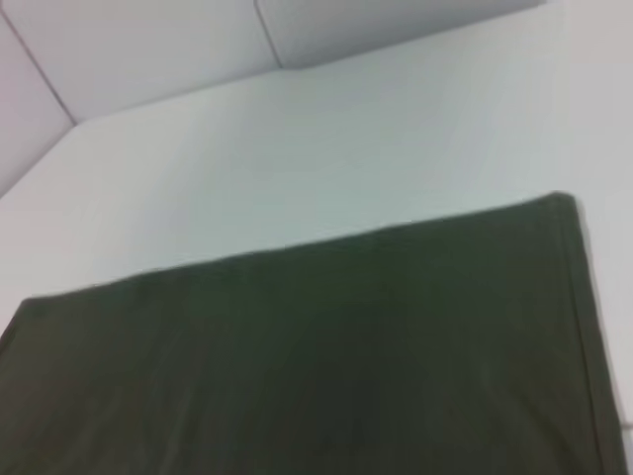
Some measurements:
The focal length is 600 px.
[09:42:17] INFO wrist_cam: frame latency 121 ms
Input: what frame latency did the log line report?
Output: 121 ms
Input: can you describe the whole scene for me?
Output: a dark green piece of fabric is spread out on a plain white surface, filling the lower part of the view. behind it are pale panels with thin seams between them. the picture is a bit blurry and nothing else stands out.
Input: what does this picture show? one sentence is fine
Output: it shows a dark green cloth item laid out on a white surface with pale panels behind it.
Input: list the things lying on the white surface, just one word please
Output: fabric
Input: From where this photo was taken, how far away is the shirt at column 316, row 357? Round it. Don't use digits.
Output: Forty-two centimetres.
